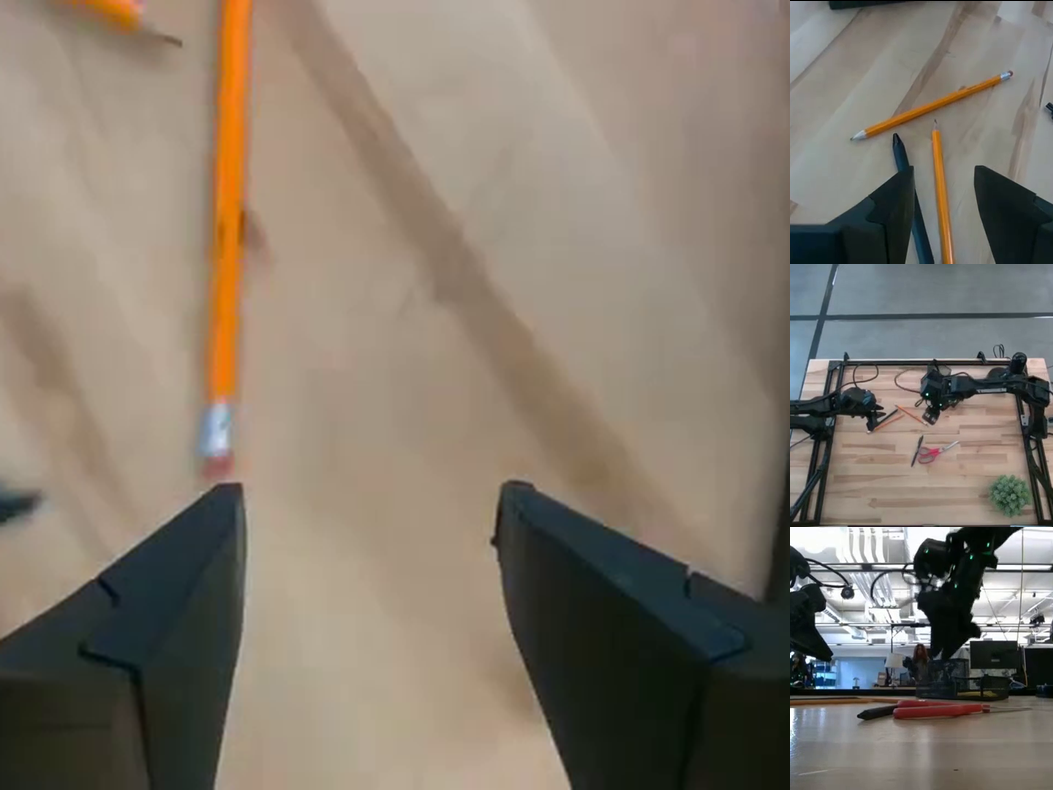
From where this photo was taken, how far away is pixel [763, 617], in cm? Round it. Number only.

7

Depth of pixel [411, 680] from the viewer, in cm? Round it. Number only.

19

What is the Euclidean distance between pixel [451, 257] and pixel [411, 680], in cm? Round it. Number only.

11

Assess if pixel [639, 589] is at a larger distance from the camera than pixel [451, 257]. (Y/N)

N

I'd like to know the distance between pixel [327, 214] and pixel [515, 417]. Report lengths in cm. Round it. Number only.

7

